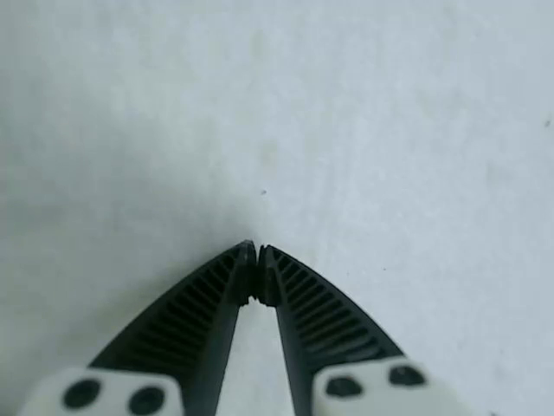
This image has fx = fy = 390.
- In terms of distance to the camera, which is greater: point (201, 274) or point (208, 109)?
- Point (208, 109), I'd say.
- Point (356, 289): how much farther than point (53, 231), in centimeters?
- Point (356, 289) sits 4.2 centimeters further back.
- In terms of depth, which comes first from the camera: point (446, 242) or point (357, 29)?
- That would be point (357, 29).
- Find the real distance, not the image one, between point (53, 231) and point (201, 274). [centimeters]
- Around 5.4 centimeters, point to point.
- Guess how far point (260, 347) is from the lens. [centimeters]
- The camera is 16.1 centimeters from point (260, 347).
